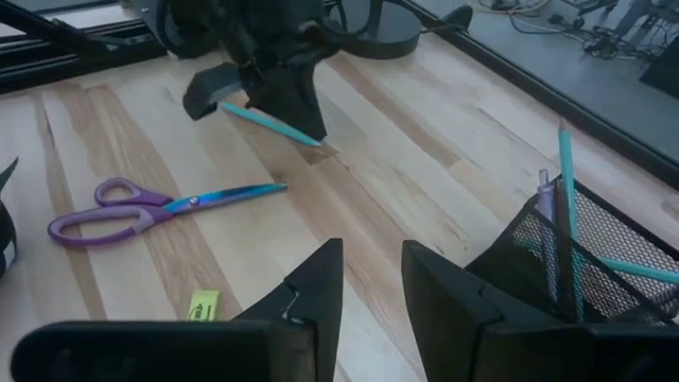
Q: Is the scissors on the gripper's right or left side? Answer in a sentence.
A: It's left for the scissors.
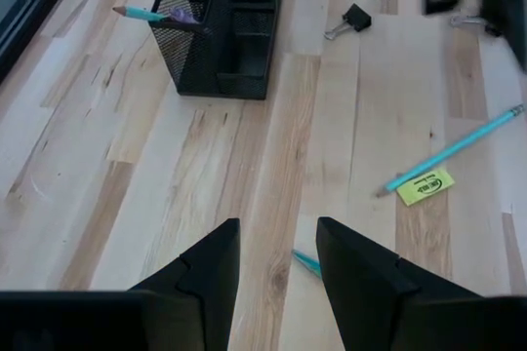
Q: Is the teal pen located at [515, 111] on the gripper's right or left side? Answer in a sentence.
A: It's right for the teal pen located at [515, 111].
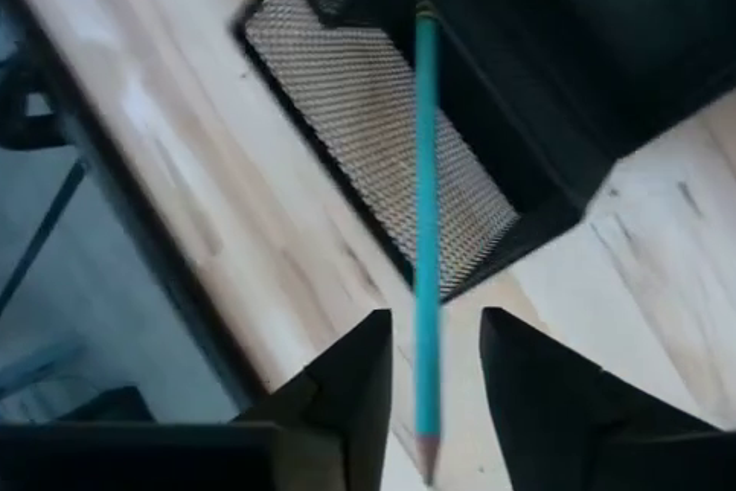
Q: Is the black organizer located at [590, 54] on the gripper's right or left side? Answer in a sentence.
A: It's right for the black organizer.
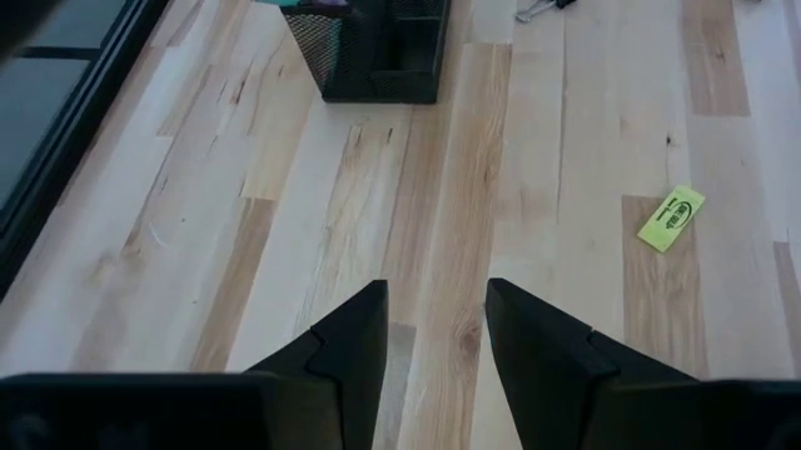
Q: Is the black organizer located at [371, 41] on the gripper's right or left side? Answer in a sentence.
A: It's left for the black organizer located at [371, 41].
